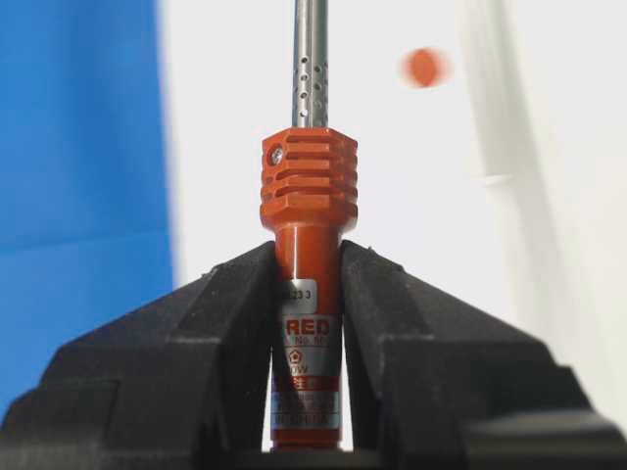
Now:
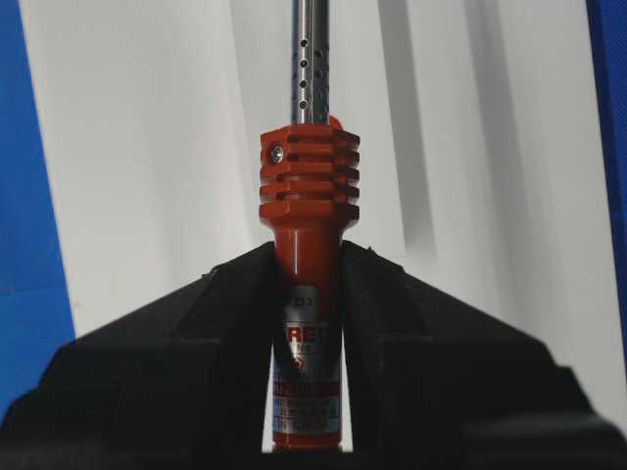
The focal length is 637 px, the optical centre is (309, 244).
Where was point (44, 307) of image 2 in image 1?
[159, 243]
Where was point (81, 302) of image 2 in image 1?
[197, 230]
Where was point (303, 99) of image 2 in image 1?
moved
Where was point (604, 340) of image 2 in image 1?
out of view
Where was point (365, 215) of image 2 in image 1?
[470, 135]
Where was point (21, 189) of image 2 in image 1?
[147, 134]
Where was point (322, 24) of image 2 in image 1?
moved
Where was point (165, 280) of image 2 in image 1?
hidden
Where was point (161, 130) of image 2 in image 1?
[277, 76]
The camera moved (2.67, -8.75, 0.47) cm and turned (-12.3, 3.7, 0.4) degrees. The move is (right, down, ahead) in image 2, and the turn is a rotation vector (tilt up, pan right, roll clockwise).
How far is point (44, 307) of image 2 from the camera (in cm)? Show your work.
Same point in image 1: (159, 243)
Lens distortion: small
Corrected for the turn = (159, 243) rotated by (12.3, -3.7, -0.4) degrees = (110, 104)
Shift in y = 104 - 307 = -203 px
Pixels from centre = 104 - 244 = -140 px
Depth = (focal length × move down - pixels from centre × move ahead) / shift = (637 × (-8.75) - (-140) × 0.47) / (-203) = (-5573.75 - (-65.8)) / (-203) = -5507.95 / (-203) = 27.1 cm
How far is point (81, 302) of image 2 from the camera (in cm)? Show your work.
Same point in image 1: (197, 230)
Lens distortion: small
Corrected for the turn = (197, 230) rotated by (12.3, -3.7, -0.4) degrees = (149, 90)
Shift in y = 90 - 302 = -212 px
Pixels from centre = 90 - 244 = -154 px
Depth = (focal length × move down - pixels from centre × move ahead) / shift = (637 × (-8.75) - (-154) × 0.47) / (-212) = (-5573.75 - (-72.38)) / (-212) = -5501.37 / (-212) = 25.9 cm
